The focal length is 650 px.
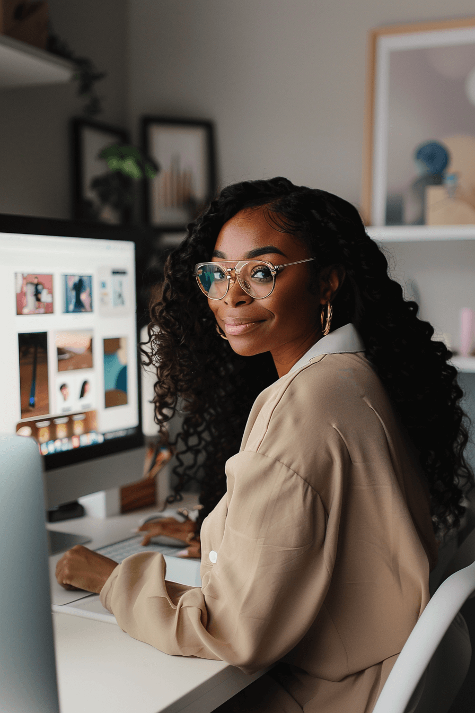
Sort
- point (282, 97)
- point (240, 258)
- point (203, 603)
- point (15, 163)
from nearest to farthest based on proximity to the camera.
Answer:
point (203, 603) < point (240, 258) < point (15, 163) < point (282, 97)

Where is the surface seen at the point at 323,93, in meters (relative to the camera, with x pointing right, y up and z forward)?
(0.33, 1.01, 2.50)

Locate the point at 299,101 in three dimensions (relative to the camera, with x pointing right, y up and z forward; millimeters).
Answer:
(241, 997, 2541)

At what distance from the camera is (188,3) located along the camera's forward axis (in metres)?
2.67

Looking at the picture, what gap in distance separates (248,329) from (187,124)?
6.16 ft

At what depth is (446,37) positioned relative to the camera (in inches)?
89.3

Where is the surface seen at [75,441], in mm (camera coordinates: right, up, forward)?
(-300, -158, 1204)

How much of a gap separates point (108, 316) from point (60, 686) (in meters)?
0.69

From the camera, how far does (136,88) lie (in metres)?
2.79

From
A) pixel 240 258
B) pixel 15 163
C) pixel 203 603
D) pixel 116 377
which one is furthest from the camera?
pixel 15 163

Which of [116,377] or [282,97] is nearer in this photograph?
[116,377]

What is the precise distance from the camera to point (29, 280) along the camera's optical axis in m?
1.10

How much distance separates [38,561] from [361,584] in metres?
0.53

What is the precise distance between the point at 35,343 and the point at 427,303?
65.5 inches

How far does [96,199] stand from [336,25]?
1.12 meters

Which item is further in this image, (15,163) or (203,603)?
(15,163)

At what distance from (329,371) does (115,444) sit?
1.88 ft

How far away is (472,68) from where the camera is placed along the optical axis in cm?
224

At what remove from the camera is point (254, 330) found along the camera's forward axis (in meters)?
1.03

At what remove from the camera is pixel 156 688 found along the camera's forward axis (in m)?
0.74

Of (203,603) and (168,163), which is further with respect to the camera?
(168,163)

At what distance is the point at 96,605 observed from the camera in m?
0.95

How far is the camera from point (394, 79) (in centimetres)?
235
